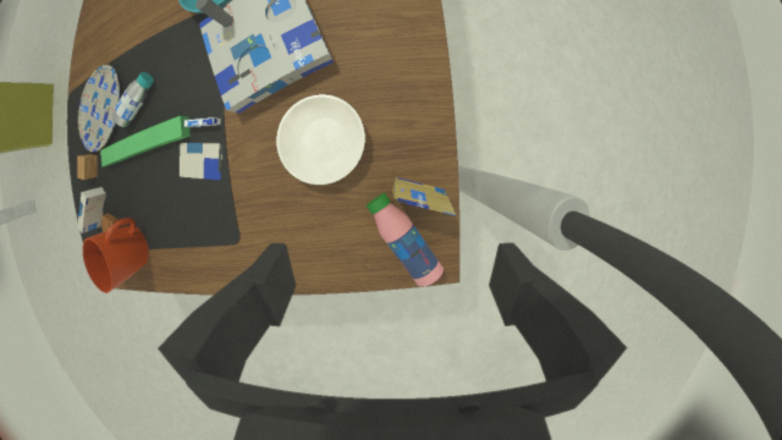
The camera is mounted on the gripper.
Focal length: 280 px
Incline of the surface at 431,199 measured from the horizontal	77°
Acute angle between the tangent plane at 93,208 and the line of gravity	0°
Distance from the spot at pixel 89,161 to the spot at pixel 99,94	139 mm
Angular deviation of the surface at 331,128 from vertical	90°
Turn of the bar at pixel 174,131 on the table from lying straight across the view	5°
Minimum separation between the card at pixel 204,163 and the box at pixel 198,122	25 mm
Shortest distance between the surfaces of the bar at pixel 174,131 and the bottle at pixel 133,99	21 mm
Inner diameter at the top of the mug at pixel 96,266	95 mm
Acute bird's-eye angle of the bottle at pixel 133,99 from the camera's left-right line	38°
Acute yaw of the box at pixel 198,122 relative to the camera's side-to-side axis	4°
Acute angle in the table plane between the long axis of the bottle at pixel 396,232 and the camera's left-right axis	55°
